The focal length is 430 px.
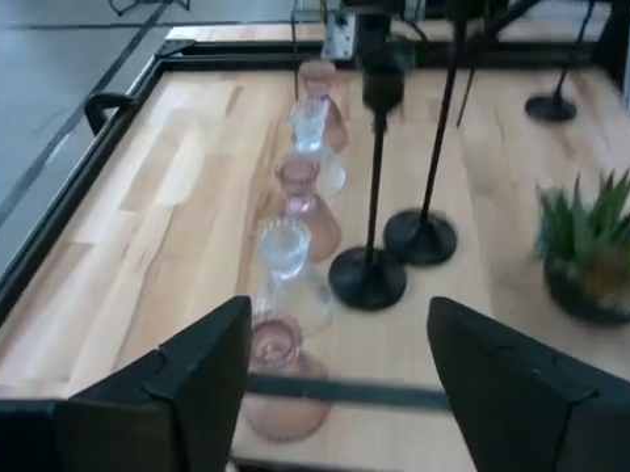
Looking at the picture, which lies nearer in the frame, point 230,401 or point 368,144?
point 230,401

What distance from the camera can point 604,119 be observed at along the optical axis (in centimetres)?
59.3

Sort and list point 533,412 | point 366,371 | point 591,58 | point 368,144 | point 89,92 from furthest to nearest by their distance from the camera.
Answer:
point 89,92 → point 591,58 → point 368,144 → point 366,371 → point 533,412

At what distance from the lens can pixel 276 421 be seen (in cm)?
30.9

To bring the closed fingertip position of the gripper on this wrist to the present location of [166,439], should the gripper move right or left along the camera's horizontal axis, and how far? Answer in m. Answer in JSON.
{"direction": "left", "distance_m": 0.027}

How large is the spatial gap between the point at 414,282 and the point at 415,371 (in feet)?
0.273

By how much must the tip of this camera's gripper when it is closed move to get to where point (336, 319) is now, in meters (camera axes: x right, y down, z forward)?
(0.011, 0.051, 0.251)

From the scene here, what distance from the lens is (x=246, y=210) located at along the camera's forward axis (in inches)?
20.06

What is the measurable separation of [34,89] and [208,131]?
2364 mm

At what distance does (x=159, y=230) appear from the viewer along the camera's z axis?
0.494 metres

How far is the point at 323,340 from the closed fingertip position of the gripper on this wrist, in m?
0.247

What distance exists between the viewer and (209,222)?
1.637 feet

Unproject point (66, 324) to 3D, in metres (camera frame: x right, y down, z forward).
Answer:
(-0.250, 0.089, 0.415)

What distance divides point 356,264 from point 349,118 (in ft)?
0.997

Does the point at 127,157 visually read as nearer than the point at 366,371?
No

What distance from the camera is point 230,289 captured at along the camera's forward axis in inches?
17.15

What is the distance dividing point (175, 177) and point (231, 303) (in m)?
0.491

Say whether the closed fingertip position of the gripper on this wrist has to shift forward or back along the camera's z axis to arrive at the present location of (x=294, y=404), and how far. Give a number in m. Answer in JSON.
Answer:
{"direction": "forward", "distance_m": 0.206}

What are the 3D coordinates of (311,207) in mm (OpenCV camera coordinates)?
(-3, -25, 372)

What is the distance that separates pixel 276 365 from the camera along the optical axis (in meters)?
0.335

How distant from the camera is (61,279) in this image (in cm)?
45.2

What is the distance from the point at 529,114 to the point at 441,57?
172mm

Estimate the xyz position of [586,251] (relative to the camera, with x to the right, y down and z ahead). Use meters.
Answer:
(0.220, 0.012, 0.349)

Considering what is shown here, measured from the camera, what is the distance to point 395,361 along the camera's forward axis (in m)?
0.334

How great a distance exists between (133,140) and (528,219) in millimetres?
532

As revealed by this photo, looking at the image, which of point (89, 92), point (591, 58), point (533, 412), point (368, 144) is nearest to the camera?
point (533, 412)

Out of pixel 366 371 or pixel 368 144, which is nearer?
pixel 366 371
